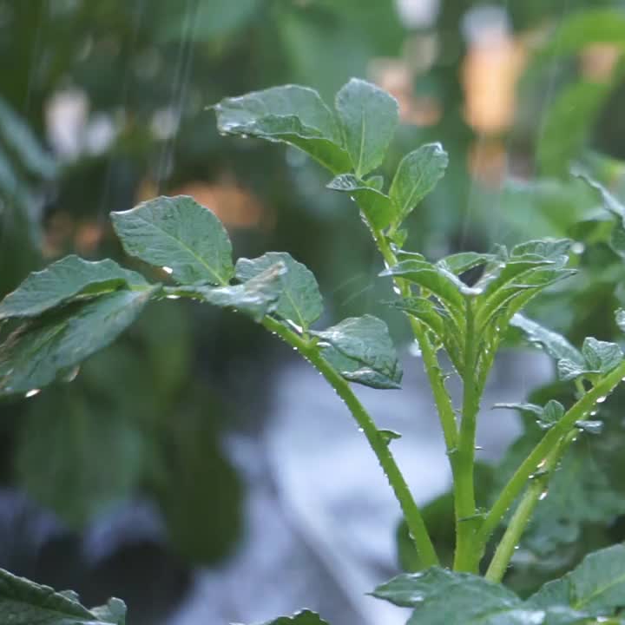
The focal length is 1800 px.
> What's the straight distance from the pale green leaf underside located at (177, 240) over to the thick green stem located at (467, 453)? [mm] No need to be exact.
Approx. 144 mm.
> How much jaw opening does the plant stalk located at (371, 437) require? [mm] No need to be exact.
Approx. 5 mm.
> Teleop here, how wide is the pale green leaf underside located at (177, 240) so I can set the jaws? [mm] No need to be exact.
Approx. 29 mm.
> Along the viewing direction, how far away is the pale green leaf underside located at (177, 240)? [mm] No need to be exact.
Approx. 699 mm.
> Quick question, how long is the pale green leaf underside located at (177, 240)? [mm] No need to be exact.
Approx. 51 mm.
